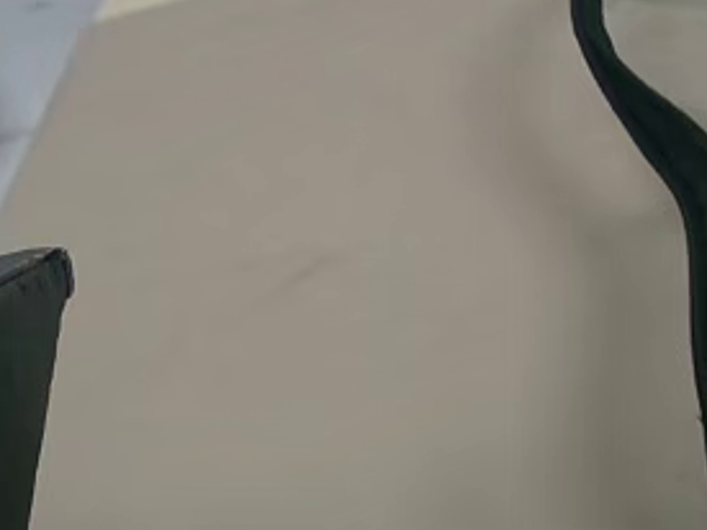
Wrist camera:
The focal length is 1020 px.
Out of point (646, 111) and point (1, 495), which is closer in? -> Point (1, 495).
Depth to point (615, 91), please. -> 9.4 inches.
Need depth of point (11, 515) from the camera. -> 3.4 inches.
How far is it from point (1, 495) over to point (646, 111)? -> 7.3 inches.
